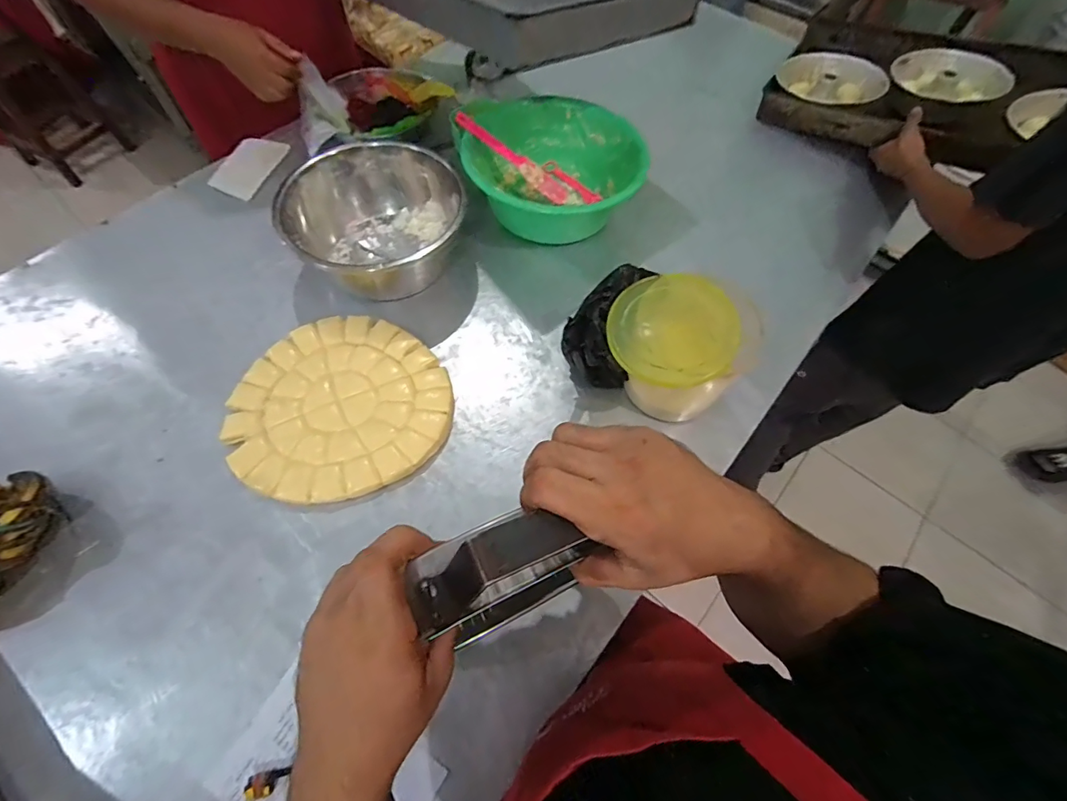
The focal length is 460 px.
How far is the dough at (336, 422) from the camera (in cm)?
66.7
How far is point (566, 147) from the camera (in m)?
0.787
